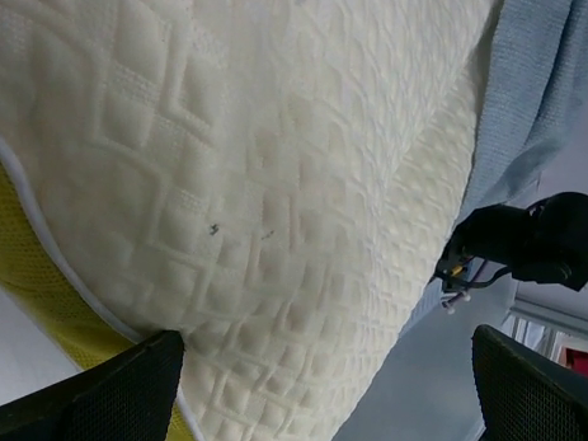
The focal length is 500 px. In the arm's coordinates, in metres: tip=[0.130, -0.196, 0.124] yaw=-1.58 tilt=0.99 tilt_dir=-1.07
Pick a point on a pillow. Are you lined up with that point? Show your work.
Pillow: at (269, 158)
Spot straight below the gripper: (279, 318)
Gap right in the image ≈ 0.002 m
Gap up in the image ≈ 0.051 m
Image right, in the arm's axes = (cos(yaw), sin(yaw)) = (cos(-1.58), sin(-1.58)) = (-0.009, -1.000)
Image up, in the arm's axes = (-sin(yaw), cos(yaw)) = (1.000, -0.009)
Move = gap right × image right + gap up × image up = 0.002 × (-0.009, -1.000) + 0.051 × (1.000, -0.009) = (0.051, -0.002) m
New position = tip + move = (0.130, -0.196) + (0.051, -0.002) = (0.181, -0.198) m
Length of the move = √(0.051² + (-0.002)²) = 0.051 m
Lined up (within 0.02 m)? 0.051 ≥ 0.02, so no
